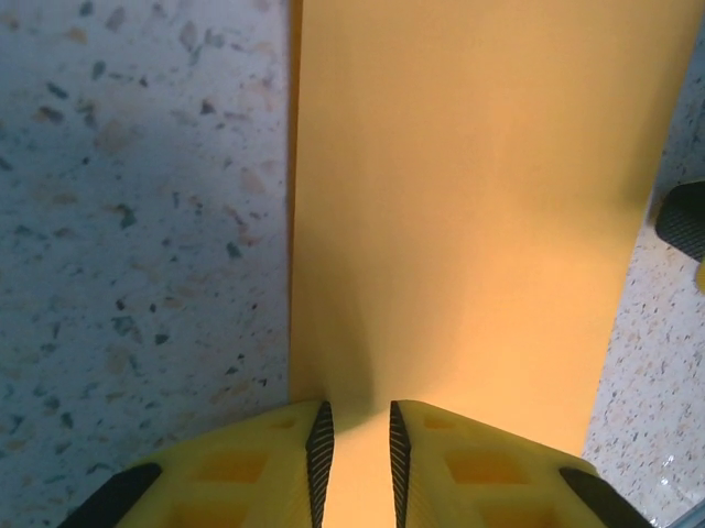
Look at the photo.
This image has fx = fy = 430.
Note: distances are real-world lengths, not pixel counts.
Q: Distance of the point at (184, 80) relative to the point at (589, 61)? Reply in plain English.
A: Roughly 88 millimeters.
Q: what depth is the point at (159, 202) at
Reply in plain English.
A: Somewhere near 66 millimeters.
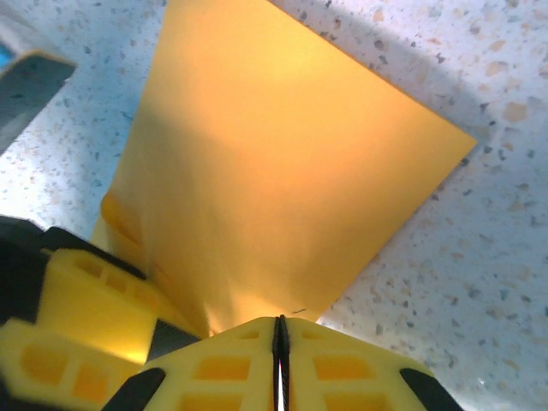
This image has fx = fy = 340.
Q: Distance of the point at (280, 28) relative to the point at (332, 354)? Reply in plain English.
A: Roughly 85 millimeters.
Q: what depth is the point at (332, 354) at
Reply in plain English.
A: Somewhere near 70 millimeters.
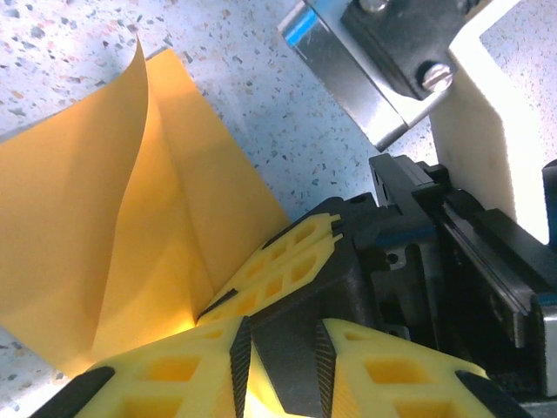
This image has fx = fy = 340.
Q: Distance of the point at (493, 186) relative to the point at (364, 61)? Reply in plain English.
A: Roughly 47 millimeters.
Q: what depth is the point at (364, 61) at
Reply in plain English.
A: Somewhere near 72 millimeters.
